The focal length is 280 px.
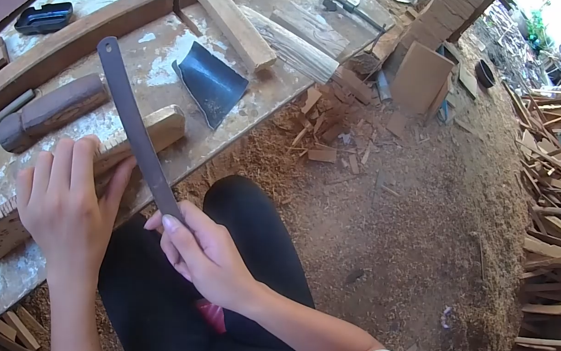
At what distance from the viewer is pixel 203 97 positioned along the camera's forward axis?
34.4cm

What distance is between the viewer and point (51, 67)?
266 millimetres

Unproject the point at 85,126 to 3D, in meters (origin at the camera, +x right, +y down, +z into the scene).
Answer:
(-0.237, -0.054, 0.282)

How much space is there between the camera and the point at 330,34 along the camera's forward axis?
408mm

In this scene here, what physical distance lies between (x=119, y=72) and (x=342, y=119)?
120.2 centimetres

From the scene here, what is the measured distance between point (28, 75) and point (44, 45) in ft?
0.147

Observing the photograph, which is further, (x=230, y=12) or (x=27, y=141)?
(x=230, y=12)

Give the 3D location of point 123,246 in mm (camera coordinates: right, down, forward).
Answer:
(-266, 130, 425)

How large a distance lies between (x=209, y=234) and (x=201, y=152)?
10.2 centimetres

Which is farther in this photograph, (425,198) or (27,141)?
(425,198)

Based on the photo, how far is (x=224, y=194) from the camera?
1.662 feet

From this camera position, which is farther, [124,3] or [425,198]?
[425,198]

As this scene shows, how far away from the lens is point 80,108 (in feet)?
0.876

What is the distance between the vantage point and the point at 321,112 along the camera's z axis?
1.297 meters

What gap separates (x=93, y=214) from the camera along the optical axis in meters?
0.199

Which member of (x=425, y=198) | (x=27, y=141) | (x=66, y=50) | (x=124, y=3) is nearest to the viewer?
(x=27, y=141)

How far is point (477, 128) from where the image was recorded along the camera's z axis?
1735mm

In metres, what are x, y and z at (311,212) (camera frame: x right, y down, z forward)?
(0.128, 0.155, 1.165)

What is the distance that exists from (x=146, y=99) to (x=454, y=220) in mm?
1642

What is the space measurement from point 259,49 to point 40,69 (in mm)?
303

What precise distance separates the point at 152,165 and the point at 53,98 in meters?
0.165

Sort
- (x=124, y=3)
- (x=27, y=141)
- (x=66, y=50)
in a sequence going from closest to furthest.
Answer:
1. (x=27, y=141)
2. (x=66, y=50)
3. (x=124, y=3)

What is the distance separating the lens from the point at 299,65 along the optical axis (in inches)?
15.53
